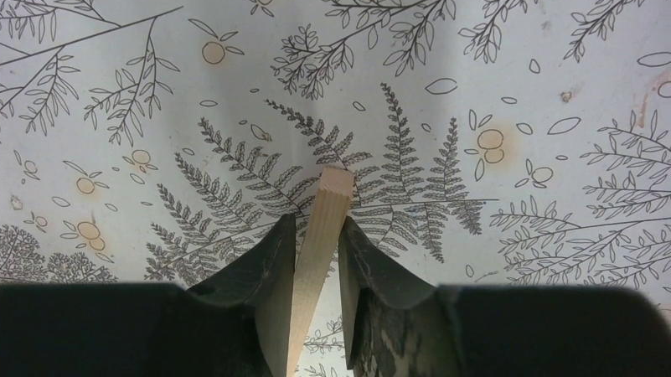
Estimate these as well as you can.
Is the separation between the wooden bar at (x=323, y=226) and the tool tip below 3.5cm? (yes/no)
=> yes
